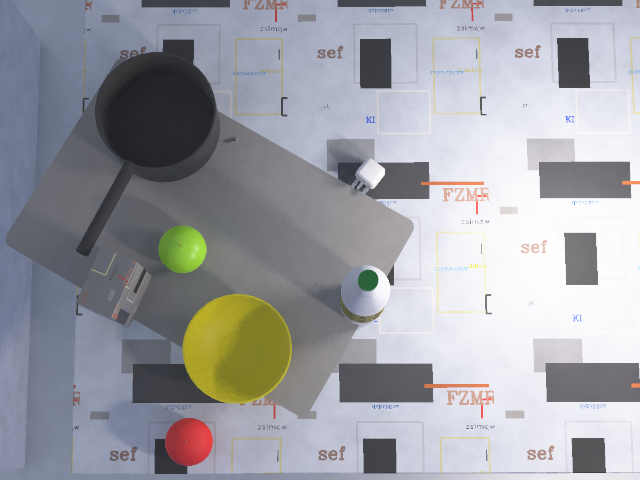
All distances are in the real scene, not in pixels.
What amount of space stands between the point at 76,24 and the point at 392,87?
1167 millimetres

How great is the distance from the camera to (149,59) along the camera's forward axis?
2005 millimetres

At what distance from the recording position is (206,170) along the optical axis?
2.066m

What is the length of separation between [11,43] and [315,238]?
1.029 metres

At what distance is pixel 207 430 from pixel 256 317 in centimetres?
20.6

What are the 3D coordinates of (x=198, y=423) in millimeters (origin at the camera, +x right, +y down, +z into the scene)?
(-198, 299, 1943)

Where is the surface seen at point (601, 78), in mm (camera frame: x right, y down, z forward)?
(494, -283, 2091)

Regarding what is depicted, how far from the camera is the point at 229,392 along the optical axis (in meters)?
1.976

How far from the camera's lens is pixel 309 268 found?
203.8 cm

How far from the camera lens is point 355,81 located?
2.092 metres

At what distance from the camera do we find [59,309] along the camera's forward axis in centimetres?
284.3

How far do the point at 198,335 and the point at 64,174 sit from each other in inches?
14.61

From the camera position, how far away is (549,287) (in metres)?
2.031

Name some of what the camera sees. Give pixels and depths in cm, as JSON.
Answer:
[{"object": "charger", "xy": [368, 175], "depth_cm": 202.1}, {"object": "bottle", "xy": [364, 294], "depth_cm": 178.1}]

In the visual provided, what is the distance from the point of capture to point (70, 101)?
292.6 centimetres
